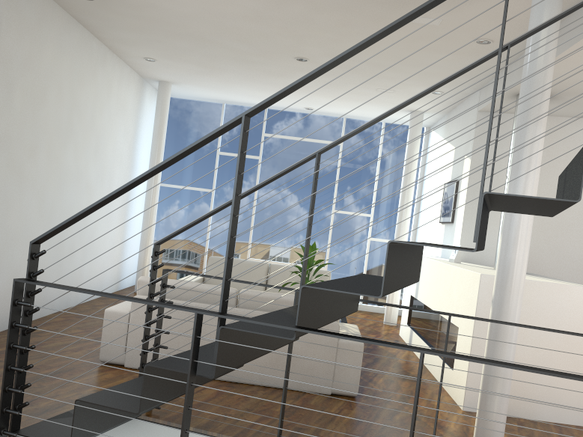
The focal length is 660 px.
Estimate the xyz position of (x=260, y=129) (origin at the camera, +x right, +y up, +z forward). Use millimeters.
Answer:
(-393, 1131, 8518)

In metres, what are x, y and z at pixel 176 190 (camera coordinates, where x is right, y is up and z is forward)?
(-1.48, 0.36, 8.54)

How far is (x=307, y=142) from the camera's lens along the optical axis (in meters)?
8.50

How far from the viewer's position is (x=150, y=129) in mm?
8071

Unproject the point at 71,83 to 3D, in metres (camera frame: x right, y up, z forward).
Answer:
(-1.78, 1.09, 5.40)

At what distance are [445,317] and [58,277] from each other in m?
3.20

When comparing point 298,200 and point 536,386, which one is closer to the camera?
point 536,386

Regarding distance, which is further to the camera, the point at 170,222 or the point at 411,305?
the point at 170,222

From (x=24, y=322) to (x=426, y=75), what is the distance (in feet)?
14.2

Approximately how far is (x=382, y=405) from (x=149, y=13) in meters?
3.23

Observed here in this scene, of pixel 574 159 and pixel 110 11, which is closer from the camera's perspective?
pixel 574 159

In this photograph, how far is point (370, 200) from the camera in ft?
27.8

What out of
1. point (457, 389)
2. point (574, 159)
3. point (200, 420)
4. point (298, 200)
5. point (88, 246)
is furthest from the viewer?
point (298, 200)

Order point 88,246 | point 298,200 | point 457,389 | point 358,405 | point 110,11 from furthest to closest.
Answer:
point 298,200, point 88,246, point 110,11, point 457,389, point 358,405

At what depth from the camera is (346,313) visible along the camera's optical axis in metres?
2.65

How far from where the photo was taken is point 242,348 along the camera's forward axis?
227 centimetres

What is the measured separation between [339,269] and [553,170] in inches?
131

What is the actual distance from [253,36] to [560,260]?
10.5ft

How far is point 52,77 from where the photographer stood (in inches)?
197

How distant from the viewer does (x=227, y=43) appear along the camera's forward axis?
216 inches

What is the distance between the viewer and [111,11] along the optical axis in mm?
4988

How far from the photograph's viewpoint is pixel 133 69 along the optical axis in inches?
277

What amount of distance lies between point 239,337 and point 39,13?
3.44 metres
